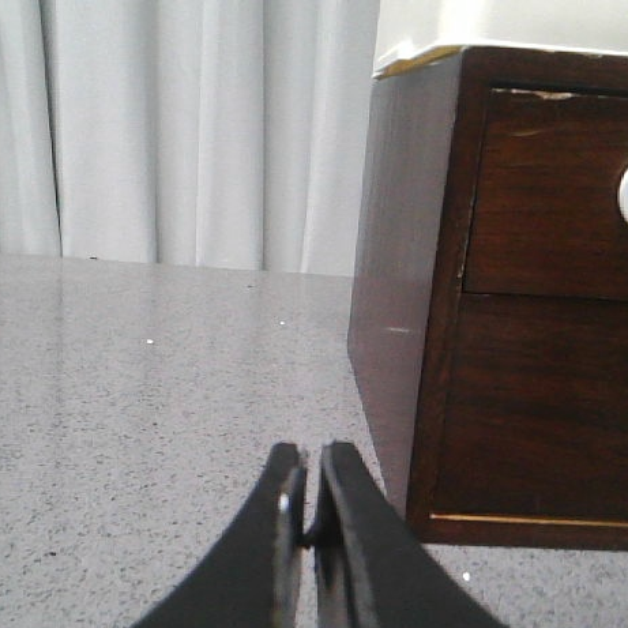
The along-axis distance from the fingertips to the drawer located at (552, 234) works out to 16.0 centimeters.
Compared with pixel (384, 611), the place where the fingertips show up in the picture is higher.
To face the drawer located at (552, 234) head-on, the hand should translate 9.6 centimeters to the right and 0.2 centimeters up.
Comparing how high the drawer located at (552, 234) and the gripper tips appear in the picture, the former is higher.
